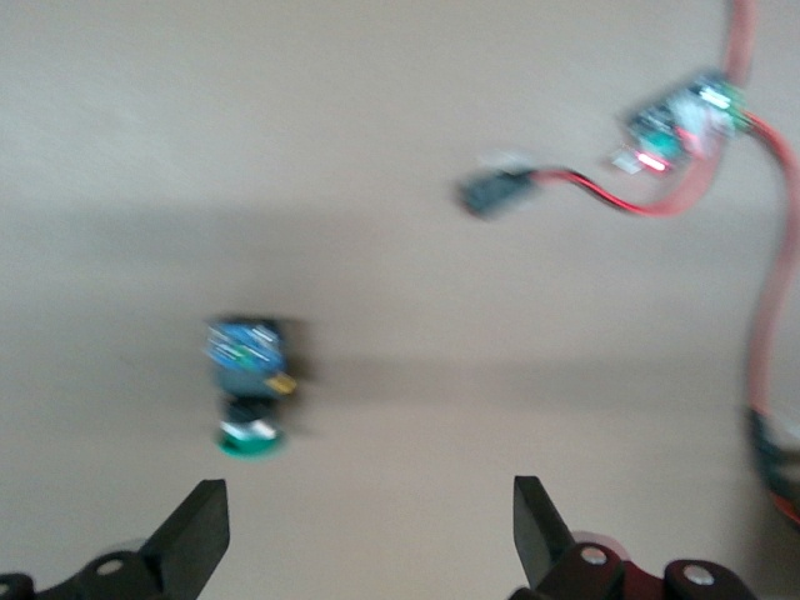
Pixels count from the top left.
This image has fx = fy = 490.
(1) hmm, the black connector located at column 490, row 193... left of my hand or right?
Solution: right
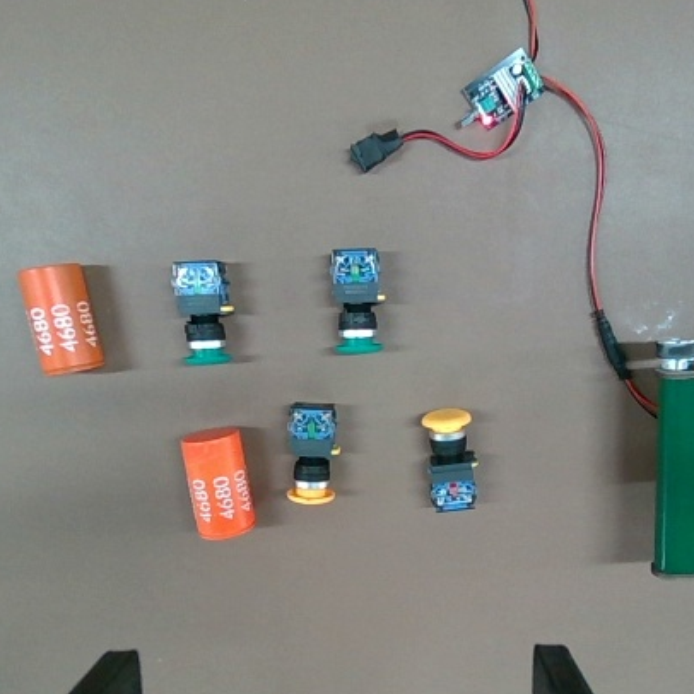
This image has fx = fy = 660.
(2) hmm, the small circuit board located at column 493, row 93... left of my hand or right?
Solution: right
